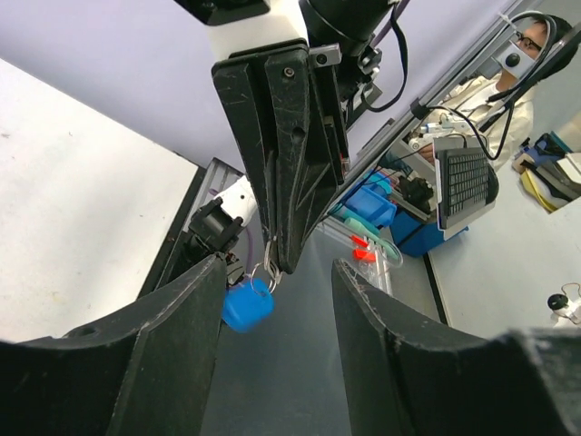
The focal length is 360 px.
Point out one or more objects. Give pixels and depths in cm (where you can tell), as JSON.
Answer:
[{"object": "blue tag", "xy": [249, 305], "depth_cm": 19.4}, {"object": "thin ring", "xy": [255, 281]}]

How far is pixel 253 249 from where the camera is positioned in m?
0.785

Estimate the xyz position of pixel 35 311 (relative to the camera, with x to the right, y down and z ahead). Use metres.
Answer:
(-0.343, 0.121, 0.479)

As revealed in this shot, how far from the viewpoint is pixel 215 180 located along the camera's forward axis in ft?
2.760

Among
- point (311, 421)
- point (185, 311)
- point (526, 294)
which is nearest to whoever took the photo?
point (185, 311)

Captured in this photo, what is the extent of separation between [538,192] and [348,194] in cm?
209.9

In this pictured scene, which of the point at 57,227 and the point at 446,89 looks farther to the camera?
the point at 446,89

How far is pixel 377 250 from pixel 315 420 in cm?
54.2

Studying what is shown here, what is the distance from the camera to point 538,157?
251.5 centimetres

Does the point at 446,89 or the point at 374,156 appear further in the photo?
the point at 374,156

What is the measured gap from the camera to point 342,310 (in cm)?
11.4

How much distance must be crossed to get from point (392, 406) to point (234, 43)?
204 millimetres

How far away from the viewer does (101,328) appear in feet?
0.248

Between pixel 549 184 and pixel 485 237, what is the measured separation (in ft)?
1.709

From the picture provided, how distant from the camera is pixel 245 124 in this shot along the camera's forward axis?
0.682 ft

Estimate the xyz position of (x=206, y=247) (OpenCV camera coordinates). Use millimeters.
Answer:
(-142, 44, 617)

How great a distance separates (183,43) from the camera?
70.5 centimetres

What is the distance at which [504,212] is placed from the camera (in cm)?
250.4
